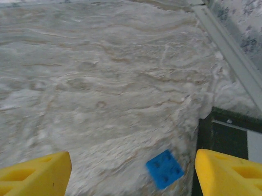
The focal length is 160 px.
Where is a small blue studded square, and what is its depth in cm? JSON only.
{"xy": [164, 168], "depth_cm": 17.6}
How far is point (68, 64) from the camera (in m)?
0.27
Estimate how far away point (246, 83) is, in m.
0.27
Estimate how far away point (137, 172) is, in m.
0.19
